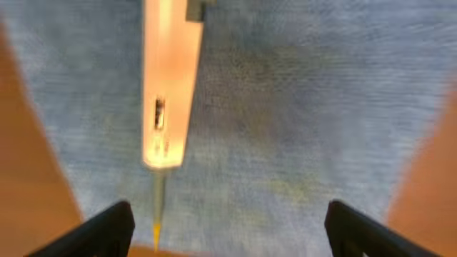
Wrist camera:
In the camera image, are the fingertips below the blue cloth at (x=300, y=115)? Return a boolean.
True

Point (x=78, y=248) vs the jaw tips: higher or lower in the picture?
Lower

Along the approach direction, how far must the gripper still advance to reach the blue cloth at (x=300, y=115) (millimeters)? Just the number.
78

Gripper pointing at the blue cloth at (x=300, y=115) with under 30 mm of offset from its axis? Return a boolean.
False

